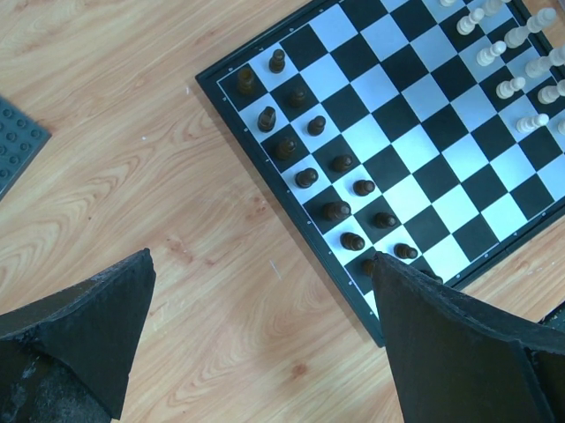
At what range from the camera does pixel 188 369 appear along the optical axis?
373 millimetres

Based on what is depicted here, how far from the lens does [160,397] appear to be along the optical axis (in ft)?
1.214

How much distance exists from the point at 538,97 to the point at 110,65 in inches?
16.88

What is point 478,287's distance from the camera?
0.404 meters

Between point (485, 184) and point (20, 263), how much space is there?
463 millimetres

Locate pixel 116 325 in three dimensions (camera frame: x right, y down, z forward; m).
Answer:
(-0.048, 0.033, 0.108)

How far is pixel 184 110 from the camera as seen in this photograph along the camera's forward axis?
0.378m

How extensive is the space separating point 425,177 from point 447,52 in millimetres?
127

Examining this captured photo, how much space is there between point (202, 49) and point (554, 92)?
1.141ft

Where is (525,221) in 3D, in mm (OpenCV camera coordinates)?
(242, 10, 388)

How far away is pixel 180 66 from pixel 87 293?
332mm

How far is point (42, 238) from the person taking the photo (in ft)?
1.188

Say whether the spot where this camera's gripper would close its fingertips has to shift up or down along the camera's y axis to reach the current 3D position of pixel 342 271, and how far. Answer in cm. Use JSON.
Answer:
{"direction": "down", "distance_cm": 3.9}

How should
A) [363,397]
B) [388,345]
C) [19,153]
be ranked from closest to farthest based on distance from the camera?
[388,345]
[19,153]
[363,397]

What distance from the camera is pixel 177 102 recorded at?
1.239 ft

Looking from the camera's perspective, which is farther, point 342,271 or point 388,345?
point 342,271

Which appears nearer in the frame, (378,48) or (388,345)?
(388,345)

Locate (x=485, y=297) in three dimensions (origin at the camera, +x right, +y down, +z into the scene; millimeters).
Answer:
(212, 90, 404)

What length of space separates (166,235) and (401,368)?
29.7cm

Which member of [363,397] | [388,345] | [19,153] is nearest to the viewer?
[388,345]

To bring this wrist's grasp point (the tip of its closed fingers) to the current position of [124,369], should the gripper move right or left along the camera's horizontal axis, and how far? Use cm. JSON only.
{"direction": "left", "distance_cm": 4.1}

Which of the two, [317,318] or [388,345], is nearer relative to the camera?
[388,345]

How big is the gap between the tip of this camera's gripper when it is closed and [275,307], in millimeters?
247

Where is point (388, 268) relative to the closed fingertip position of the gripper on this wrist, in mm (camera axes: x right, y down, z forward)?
(44, 1, -16)

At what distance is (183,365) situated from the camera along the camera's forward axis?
1.223 ft

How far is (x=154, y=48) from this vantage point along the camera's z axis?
14.83 inches

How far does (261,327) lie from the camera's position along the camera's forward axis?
38.1 centimetres
